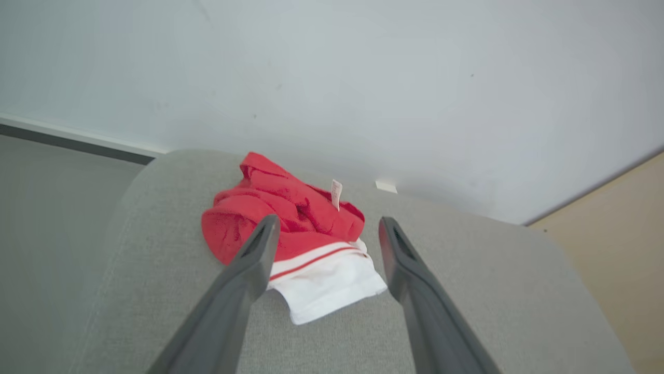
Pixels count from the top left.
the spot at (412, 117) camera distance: 0.538 m
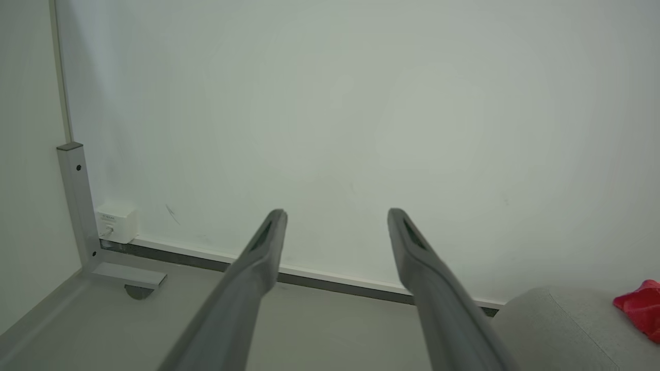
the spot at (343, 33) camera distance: 0.525 m
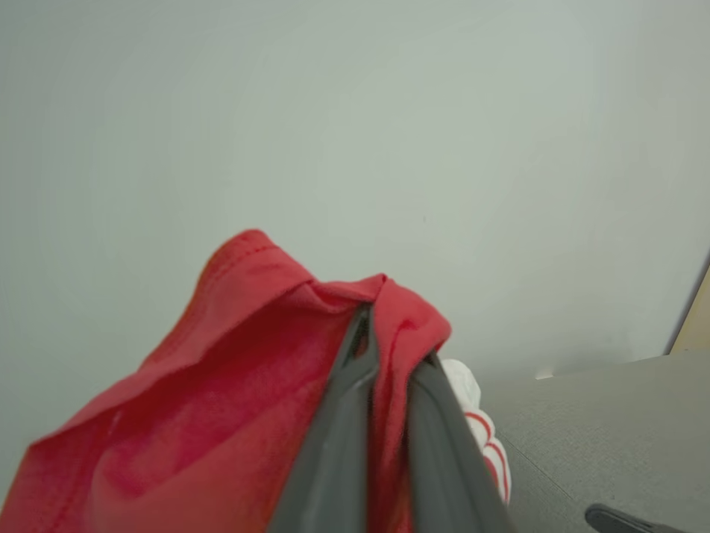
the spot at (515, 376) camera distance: 1.000 m
